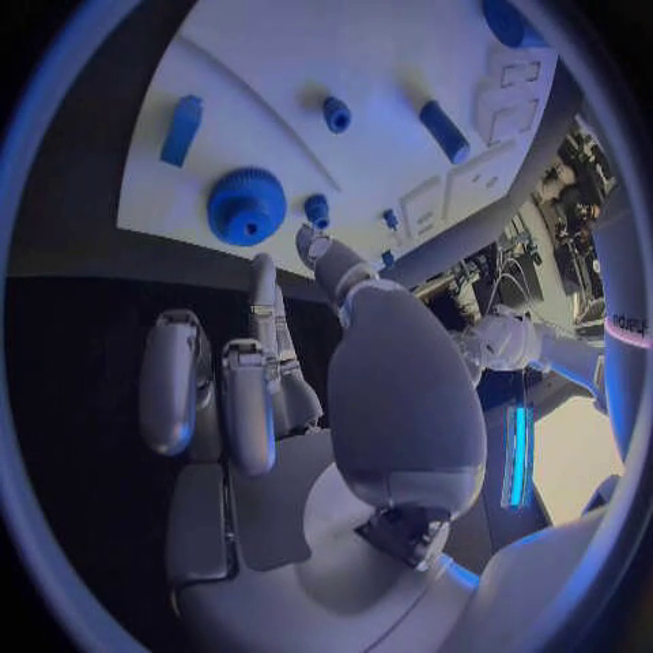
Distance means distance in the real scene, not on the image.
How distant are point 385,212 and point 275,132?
15.5 cm

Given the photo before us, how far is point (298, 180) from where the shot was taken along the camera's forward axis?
126 mm

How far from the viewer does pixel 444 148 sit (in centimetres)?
7.9

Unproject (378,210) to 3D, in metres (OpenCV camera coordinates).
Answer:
(0.066, -0.109, 0.192)

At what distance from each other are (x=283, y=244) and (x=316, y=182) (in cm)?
7.2

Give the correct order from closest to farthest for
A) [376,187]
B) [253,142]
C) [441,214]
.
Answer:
[253,142], [376,187], [441,214]

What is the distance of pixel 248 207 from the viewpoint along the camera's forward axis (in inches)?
4.27

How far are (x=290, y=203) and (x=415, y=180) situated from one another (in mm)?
135

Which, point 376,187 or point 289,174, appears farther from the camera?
point 376,187

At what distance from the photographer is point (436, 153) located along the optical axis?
12.6 centimetres

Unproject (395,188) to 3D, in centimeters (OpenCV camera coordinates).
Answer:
(7.7, -11.7, 16.5)

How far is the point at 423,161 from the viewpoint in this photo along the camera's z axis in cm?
13.5

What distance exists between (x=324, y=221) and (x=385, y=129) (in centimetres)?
8.0

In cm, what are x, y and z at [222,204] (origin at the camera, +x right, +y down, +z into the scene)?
(-6.8, -6.7, 10.4)

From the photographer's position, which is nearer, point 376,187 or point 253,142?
point 253,142

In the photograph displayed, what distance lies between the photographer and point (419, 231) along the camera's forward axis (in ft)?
0.827

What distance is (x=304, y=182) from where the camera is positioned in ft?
0.427

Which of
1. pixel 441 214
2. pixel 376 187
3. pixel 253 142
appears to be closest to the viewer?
pixel 253 142

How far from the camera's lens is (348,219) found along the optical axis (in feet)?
0.633

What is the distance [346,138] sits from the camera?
10.3 centimetres

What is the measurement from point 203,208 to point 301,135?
83 mm

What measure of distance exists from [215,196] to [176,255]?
7.4 centimetres

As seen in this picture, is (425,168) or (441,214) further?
(441,214)
